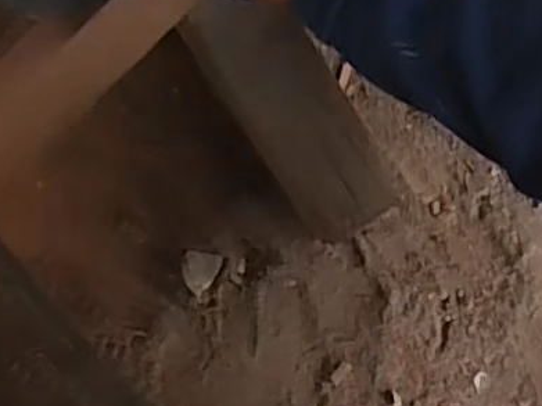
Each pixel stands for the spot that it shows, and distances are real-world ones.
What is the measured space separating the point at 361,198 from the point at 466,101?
13.4 centimetres

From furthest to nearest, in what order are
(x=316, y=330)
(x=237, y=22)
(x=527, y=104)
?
(x=316, y=330)
(x=237, y=22)
(x=527, y=104)

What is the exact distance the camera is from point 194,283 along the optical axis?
530mm

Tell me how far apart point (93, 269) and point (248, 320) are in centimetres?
10.6

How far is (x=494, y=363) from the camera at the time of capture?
529mm

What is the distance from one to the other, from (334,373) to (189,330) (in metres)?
0.098

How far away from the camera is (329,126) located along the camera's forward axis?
1.424ft

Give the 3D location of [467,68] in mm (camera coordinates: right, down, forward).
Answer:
(73, -50, 304)

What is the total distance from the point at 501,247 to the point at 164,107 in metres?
0.243

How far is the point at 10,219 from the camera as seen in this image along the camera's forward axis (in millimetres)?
525

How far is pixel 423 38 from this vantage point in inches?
12.27

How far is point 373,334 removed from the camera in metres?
0.530

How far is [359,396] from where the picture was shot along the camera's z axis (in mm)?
523

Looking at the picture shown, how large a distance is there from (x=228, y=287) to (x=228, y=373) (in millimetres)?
55

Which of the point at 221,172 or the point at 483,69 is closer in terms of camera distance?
the point at 483,69

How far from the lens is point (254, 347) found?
0.531 metres

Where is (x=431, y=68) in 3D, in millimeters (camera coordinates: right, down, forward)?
(62, -52, 315)

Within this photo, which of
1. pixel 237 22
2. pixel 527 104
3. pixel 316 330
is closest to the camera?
pixel 527 104

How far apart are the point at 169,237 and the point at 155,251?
1.3 cm

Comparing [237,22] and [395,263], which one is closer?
[237,22]

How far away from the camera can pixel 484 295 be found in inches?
21.17

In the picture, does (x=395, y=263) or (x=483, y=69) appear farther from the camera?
(x=395, y=263)

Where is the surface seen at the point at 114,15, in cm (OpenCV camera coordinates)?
(-7.7, -9.2, 40.7)
